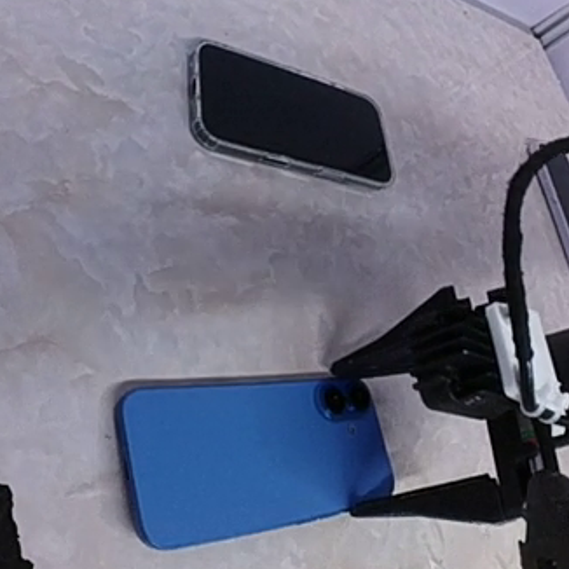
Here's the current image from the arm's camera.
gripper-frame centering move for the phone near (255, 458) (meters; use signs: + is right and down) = (-0.004, 0.133)
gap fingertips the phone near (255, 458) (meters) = 0.187
